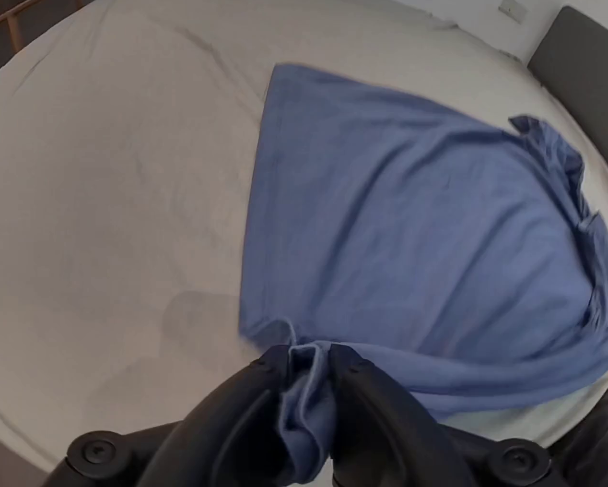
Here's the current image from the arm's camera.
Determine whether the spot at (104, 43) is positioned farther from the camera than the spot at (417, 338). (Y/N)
Y

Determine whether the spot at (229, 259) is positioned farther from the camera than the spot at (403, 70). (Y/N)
N

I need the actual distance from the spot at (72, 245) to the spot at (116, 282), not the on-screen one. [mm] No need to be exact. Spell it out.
fifty-two millimetres

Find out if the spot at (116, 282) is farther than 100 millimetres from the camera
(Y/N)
Y

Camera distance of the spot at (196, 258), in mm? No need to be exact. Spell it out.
one hundred eighty millimetres

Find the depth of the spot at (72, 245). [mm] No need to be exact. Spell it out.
one hundred fifty-nine millimetres

